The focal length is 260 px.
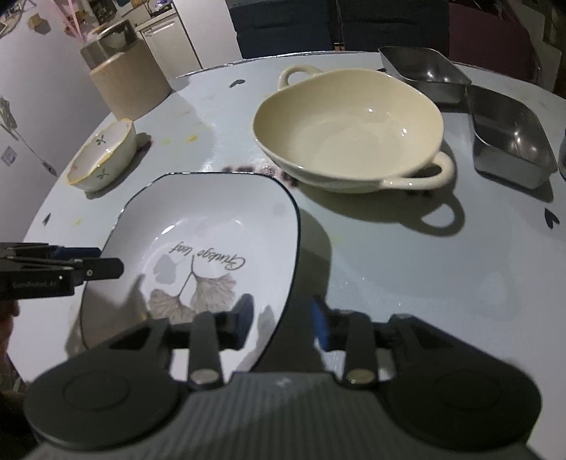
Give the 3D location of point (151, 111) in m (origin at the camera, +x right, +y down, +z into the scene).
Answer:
(-0.271, -0.268, 0.431)

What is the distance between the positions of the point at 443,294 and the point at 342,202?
0.379ft

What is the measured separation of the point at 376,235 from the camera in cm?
20.3

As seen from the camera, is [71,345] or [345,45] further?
[345,45]

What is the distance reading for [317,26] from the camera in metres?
0.633

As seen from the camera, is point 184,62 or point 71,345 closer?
point 71,345

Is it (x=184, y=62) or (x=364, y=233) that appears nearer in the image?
(x=364, y=233)

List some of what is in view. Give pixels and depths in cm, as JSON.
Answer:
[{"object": "cream handled dish", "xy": [348, 131], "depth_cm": 27.2}]

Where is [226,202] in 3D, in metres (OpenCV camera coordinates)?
(-0.047, -0.034, 0.207)

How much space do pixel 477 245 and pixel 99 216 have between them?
439 millimetres

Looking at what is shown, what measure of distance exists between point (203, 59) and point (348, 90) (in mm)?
2193

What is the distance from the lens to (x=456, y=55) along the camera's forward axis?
1051 mm

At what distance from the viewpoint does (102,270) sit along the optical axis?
0.174 meters

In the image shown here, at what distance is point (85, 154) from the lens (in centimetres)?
33.6

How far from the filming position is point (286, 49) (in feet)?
2.486

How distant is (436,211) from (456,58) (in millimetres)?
1718

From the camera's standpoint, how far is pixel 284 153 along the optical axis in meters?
0.252

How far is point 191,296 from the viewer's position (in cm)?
19.7
